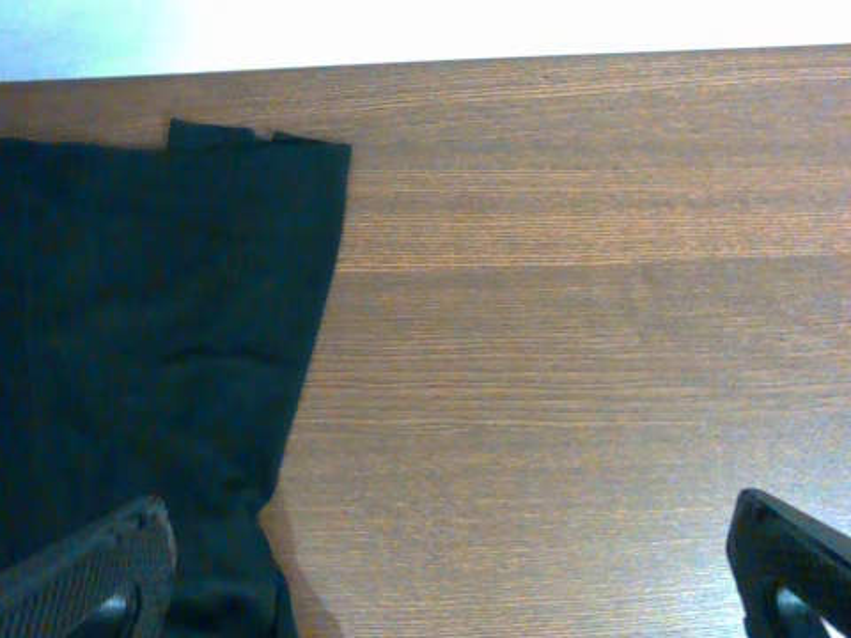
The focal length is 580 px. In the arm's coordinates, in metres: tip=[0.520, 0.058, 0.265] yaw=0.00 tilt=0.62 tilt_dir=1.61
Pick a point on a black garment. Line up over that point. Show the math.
Black garment: pixel (144, 257)
Going straight down, the gripper lands at: (463, 441)
Offset right in the image ≈ -0.211 m
Offset up in the image ≈ 0.116 m
Image right, in the arm's axes = (cos(yaw), sin(yaw)) = (cos(0.00), sin(0.00)) = (1.000, 0.000)
Image up, in the arm's axes = (-sin(yaw), cos(yaw)) = (0.000, 1.000)
Move = offset right * image right + offset up * image up = -0.211 * (1.000, 0.000) + 0.116 * (0.000, 1.000) = (-0.211, 0.116) m
Target = tip + move = (0.520, 0.058) + (-0.211, 0.116) = (0.309, 0.174) m
Distance to move = sqrt((-0.211)^2 + 0.116^2) = 0.241 m
Lined up already (within 0.02 m)? 0.241 >= 0.02, so no
